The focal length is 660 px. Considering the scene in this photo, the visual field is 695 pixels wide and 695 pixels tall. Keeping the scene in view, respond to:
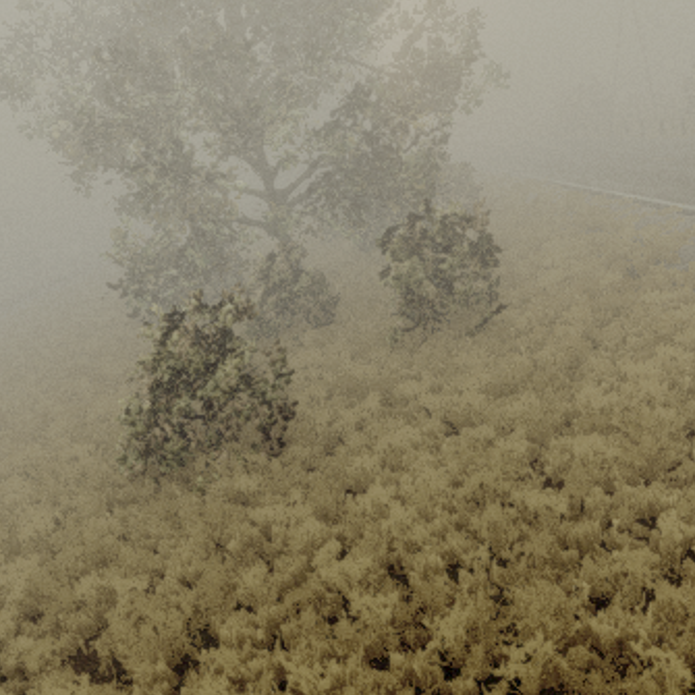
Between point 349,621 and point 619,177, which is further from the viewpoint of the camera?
point 619,177

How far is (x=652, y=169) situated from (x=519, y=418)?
73.3 feet

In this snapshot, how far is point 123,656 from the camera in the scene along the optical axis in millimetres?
7470

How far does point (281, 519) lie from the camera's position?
9239 millimetres

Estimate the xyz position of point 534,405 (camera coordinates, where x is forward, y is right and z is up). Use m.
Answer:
(10.18, 2.81, -0.93)

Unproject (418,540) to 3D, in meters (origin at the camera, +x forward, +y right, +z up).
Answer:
(8.24, 0.88, -2.47)

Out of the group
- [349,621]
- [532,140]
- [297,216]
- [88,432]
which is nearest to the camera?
[349,621]

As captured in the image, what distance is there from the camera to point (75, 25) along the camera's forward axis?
80.4 feet

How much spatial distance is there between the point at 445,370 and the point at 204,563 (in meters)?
6.53

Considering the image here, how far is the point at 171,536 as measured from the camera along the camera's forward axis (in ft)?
33.4

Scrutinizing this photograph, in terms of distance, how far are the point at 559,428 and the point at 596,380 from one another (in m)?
1.53

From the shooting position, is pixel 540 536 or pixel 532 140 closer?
pixel 540 536

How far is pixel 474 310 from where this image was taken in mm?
16444

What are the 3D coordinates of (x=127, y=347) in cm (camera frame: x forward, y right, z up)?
(2367, -798, -10)

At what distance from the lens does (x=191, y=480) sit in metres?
11.9

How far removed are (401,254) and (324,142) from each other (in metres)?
6.42

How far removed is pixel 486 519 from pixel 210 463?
586 cm

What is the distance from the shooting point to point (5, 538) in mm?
10960

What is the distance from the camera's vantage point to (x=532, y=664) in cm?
576

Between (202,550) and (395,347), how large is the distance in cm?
751

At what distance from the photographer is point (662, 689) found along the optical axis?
542 centimetres

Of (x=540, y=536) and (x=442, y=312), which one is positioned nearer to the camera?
(x=540, y=536)

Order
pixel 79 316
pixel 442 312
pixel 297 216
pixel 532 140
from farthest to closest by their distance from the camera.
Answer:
pixel 532 140
pixel 79 316
pixel 297 216
pixel 442 312
